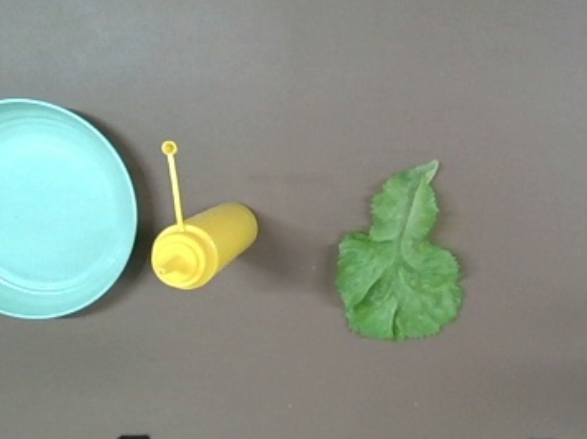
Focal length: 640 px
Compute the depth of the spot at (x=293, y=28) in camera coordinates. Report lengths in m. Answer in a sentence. I'd say 0.571 m.
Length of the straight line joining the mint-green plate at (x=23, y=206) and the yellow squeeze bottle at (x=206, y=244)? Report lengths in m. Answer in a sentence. It comes to 0.251 m.
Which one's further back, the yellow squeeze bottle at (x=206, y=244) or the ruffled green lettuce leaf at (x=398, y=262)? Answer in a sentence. The ruffled green lettuce leaf is more distant.
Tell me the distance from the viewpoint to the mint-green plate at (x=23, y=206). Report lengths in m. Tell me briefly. Estimated at 0.628 m.
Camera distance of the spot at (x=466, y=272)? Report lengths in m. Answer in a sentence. The depth is 0.576 m.
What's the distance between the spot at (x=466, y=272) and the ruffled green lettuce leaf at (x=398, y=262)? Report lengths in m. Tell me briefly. Around 0.065 m.
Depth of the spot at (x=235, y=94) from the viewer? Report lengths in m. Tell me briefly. About 0.587 m from the camera.
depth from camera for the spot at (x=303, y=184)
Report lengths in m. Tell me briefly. Estimated at 0.589 m.
